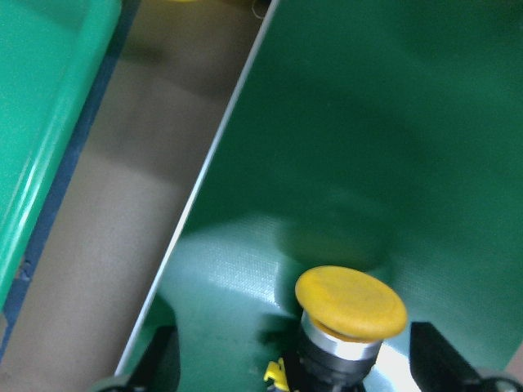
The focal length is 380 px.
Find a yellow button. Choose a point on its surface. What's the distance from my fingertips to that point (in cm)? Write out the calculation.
Where the fingertips would meet: pixel (291, 332), depth ≈ 16.0 cm
Yellow button: pixel (347, 301), depth ≈ 13.3 cm
Ahead = object depth − fingertip depth = 13.3 − 16.0 = -2.7 cm
Right of the fingertips ≈ 1.8 cm
Down from the fingertips ≈ -2.1 cm
Total distance = √(ahead² + right² + down²) = √((-2.7)² + 1.8² + (-2.1)²) = 3.9 cm
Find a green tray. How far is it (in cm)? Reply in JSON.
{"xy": [53, 40], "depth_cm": 17.8}
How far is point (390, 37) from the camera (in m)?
0.13
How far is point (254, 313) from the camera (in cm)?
14.9
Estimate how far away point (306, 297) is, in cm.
13.6
